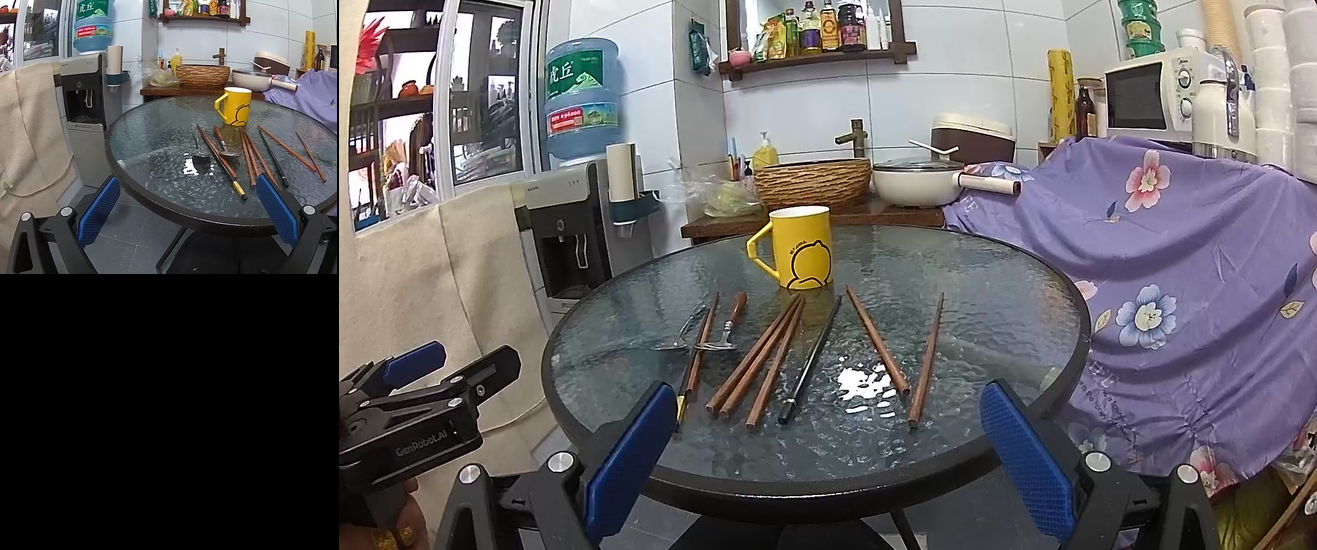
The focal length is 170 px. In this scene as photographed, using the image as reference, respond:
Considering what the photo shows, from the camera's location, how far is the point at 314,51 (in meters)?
0.879

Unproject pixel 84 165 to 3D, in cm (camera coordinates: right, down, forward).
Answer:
(-63.2, 21.3, 114.8)

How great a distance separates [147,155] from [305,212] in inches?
12.63

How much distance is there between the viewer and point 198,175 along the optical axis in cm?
29.3

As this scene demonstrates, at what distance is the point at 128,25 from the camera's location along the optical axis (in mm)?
948

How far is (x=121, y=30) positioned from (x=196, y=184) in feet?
3.690

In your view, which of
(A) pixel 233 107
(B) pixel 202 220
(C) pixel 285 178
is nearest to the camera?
(B) pixel 202 220

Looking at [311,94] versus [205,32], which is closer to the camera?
[311,94]

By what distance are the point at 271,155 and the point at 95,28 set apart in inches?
41.47

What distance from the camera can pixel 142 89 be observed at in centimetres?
107.9

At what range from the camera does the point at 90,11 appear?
0.720 meters

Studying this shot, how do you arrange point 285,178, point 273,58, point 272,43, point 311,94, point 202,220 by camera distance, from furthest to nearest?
point 272,43 → point 273,58 → point 311,94 → point 285,178 → point 202,220

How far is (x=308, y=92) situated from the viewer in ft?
2.500

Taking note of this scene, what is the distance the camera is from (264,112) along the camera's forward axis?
1.969 ft

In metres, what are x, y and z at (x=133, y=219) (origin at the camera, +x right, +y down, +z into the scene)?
(-0.242, 0.538, 1.006)

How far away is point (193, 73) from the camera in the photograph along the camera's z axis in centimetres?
99.8

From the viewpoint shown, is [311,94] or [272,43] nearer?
[311,94]

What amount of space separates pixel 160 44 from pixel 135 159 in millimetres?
1304

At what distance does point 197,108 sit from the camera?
0.653m

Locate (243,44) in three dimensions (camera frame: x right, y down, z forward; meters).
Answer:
(0.625, -0.792, 1.195)

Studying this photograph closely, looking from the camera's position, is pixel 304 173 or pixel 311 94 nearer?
pixel 304 173

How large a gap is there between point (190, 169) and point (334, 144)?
45.9 centimetres

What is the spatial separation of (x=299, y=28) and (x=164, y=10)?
127.4 centimetres
